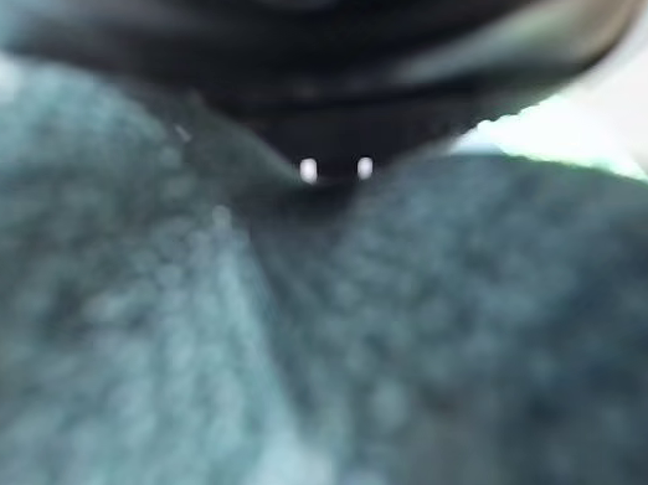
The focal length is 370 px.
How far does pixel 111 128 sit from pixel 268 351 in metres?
0.028

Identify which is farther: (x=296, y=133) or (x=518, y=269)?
(x=296, y=133)

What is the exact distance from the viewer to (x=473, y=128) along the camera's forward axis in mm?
84

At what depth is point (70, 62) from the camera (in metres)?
0.072

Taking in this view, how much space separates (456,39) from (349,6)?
0.071 ft

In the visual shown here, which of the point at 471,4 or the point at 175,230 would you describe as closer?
the point at 175,230

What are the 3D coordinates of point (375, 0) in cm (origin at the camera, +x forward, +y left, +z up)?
(6.0, -0.8, 3.9)

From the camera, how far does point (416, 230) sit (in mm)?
40

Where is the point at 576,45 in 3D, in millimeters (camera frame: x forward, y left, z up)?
(74, -51, 40)

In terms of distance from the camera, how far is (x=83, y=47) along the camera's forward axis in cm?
6.9

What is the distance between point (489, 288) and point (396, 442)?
0.050ft

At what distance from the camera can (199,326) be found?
3.5 cm

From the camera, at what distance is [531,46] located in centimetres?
7.2

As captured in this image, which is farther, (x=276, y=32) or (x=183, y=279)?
(x=276, y=32)

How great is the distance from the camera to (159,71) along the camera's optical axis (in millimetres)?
71

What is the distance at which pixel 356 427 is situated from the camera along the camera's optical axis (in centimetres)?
2.9
